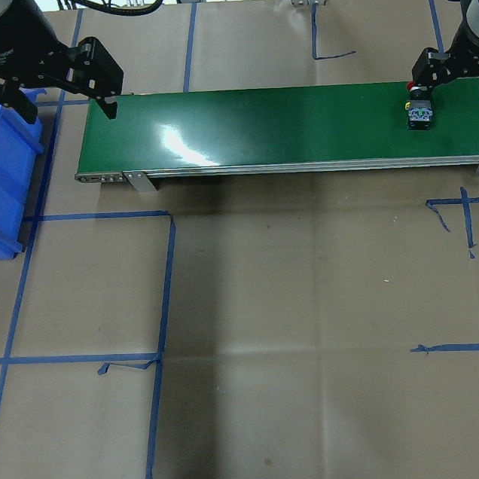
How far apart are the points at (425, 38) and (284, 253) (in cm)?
51.4
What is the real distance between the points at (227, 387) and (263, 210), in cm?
28.9
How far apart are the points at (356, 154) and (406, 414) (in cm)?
39.6
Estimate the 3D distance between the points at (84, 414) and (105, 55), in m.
0.530
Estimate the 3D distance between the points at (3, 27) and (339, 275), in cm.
56.0
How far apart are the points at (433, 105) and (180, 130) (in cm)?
42.1
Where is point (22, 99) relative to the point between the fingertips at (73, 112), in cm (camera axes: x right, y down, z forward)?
-4.5, -1.0, -2.1
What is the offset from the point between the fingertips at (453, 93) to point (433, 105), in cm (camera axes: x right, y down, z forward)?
-2.0, 1.0, 4.6
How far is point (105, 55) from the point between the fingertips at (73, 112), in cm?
10.6
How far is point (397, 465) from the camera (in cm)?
71.3
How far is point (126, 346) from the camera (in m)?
0.803
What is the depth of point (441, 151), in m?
0.835
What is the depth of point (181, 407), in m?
0.766
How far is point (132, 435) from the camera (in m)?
0.750
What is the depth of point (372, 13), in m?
1.049
